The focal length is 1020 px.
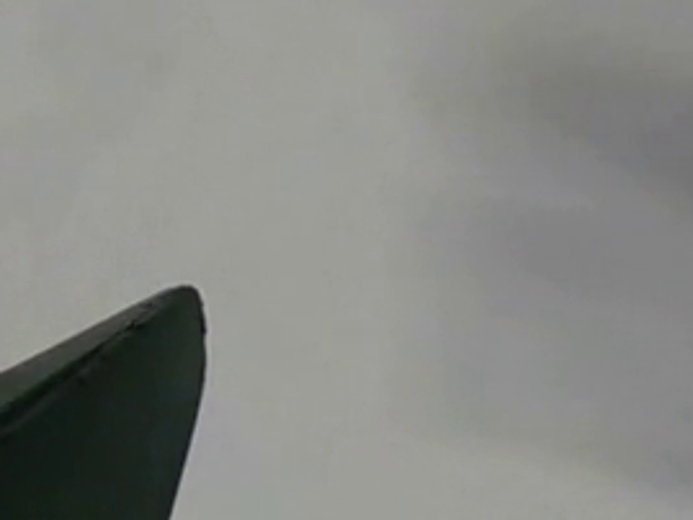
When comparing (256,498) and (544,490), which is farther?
(256,498)

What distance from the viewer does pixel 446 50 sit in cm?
19.6

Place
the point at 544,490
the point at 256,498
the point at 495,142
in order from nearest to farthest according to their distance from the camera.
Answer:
the point at 495,142
the point at 544,490
the point at 256,498

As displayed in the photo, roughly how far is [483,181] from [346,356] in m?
0.053

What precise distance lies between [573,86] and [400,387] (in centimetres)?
8.0

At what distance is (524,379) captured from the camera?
8.61 inches

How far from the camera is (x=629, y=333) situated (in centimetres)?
20.6

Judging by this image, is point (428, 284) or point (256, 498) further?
point (256, 498)

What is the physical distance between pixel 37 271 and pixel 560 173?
125mm

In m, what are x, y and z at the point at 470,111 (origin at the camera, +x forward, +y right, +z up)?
(0.199, 0.025, 0.029)

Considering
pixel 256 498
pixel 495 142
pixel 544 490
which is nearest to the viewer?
pixel 495 142

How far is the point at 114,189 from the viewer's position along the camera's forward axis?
0.764 feet

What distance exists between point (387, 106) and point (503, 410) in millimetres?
72

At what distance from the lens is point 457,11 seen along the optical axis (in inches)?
7.56

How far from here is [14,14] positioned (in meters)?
0.224

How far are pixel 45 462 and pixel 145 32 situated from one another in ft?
0.422

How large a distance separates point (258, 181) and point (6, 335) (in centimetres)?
8.1

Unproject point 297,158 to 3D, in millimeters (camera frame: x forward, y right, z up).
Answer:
(215, -10, 21)

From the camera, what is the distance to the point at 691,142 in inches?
7.35

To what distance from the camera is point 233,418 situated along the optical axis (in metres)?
0.247

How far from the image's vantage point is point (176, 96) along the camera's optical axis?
0.219 metres

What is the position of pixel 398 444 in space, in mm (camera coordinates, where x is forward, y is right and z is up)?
(236, 12, -42)
